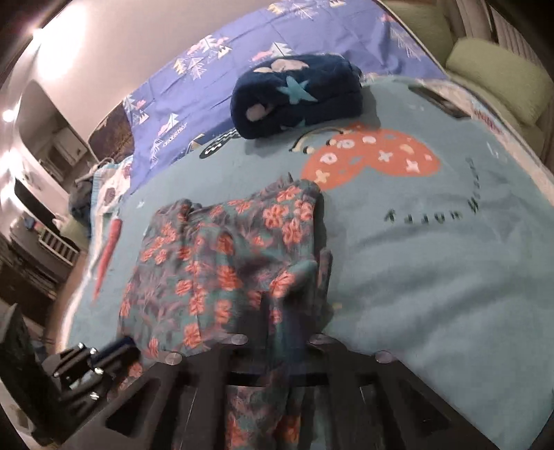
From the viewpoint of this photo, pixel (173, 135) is 29.6 inches away.
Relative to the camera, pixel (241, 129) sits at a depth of 11.3 inches.
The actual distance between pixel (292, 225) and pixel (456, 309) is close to 5.1 inches.
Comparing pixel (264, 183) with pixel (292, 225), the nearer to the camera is pixel (292, 225).
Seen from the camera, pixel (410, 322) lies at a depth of 4.1 inches.
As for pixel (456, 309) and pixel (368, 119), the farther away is pixel (368, 119).
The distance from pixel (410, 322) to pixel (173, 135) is 38.4 inches.
